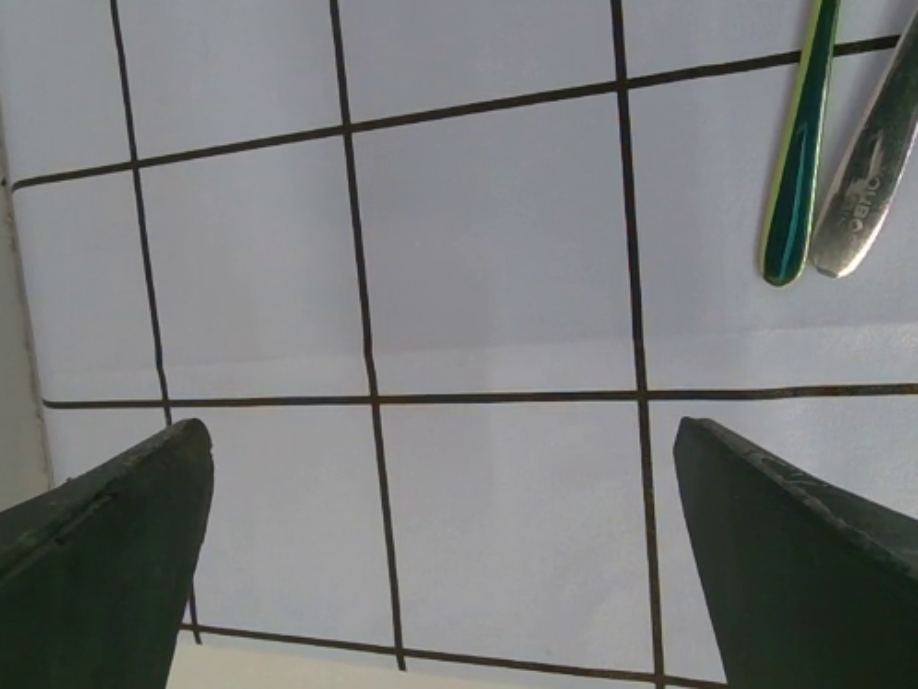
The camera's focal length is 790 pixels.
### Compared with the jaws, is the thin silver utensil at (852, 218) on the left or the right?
right

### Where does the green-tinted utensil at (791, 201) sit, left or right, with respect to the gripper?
right

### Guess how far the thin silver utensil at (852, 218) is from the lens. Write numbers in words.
one hundred ninety-two millimetres

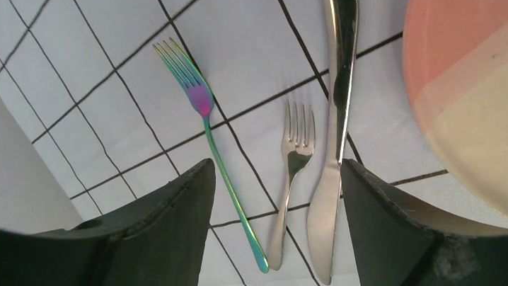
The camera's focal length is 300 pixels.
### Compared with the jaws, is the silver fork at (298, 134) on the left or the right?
right

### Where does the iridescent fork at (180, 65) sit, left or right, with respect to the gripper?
left

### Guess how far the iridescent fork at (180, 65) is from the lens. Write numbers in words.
two hundred twenty-two millimetres

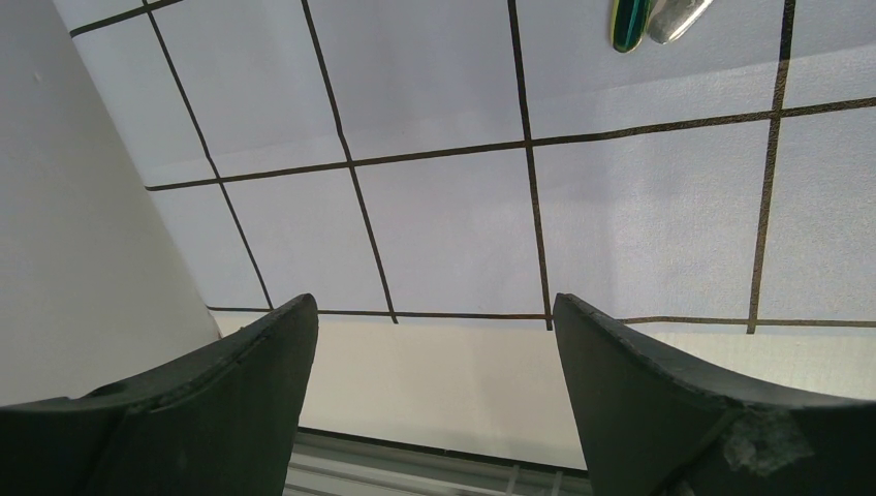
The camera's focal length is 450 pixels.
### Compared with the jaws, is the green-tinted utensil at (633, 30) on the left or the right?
right

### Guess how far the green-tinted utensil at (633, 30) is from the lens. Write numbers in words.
one hundred forty-five millimetres

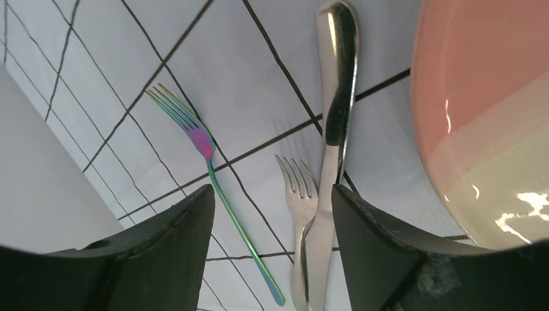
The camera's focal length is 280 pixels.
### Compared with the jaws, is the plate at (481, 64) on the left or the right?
right

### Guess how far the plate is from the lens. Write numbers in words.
ninety-two millimetres

